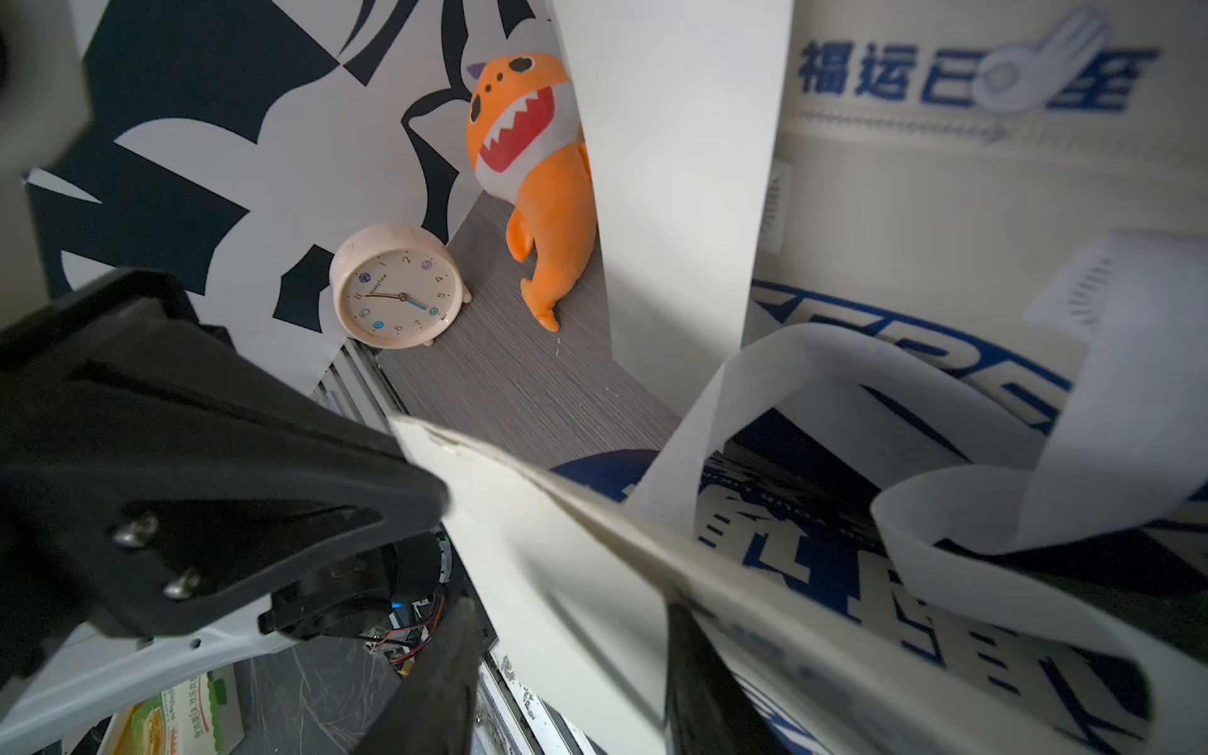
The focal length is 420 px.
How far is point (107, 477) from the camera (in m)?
0.080
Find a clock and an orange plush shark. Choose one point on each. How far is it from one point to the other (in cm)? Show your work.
Clock: at (400, 294), depth: about 43.4 cm
Orange plush shark: at (526, 148), depth: about 36.7 cm
Difference in the image plane: about 17.4 cm
Depth difference = 43.4 - 36.7 = 6.7 cm
Distance = sqrt(difference in the image plane^2 + depth difference^2) = sqrt(17.4^2 + 6.7^2) = 18.6 cm
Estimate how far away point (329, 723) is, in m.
0.443
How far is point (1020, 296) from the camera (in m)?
0.092
